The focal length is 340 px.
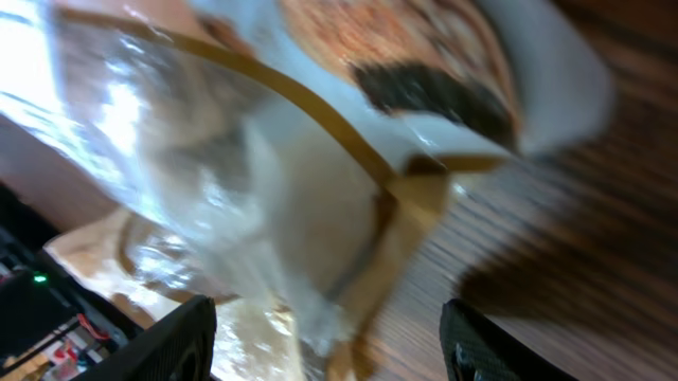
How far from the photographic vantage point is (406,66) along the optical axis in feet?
0.231

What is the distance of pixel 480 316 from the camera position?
0.079m

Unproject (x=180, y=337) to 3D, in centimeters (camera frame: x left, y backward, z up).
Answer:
(3.4, -7.5, -3.3)

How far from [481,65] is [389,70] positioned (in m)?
0.018

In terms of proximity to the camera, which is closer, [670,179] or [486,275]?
[670,179]

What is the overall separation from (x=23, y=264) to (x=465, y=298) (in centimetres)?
41.0

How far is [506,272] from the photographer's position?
3.35 inches

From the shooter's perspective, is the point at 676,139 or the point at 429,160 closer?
the point at 676,139

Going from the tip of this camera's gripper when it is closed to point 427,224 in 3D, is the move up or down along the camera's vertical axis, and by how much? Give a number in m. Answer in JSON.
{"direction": "up", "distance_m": 0.025}

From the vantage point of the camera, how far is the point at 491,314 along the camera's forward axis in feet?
0.314

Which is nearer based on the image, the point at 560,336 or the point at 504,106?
the point at 504,106

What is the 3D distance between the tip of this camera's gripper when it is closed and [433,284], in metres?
0.030

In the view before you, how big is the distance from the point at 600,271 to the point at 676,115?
1.37 inches

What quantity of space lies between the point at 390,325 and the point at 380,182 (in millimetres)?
63

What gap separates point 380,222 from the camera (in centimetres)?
9.6

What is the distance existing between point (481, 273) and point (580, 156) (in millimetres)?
40

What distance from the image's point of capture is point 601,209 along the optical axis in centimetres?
6.6

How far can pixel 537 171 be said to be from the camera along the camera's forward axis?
0.224ft

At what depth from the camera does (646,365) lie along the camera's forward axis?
0.078 meters

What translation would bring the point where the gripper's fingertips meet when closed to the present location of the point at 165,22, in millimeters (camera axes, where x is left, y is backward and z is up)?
(49, -4, 83)

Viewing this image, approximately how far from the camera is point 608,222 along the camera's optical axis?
0.218ft

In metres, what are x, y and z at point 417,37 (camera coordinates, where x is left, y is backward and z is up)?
(-0.016, -0.067, 0.029)

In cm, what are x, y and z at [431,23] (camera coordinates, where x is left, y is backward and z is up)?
(-1.8, -6.4, 3.1)

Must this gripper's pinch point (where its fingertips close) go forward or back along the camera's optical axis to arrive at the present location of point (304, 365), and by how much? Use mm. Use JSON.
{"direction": "forward", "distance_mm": 38}

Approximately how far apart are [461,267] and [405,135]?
4.0cm
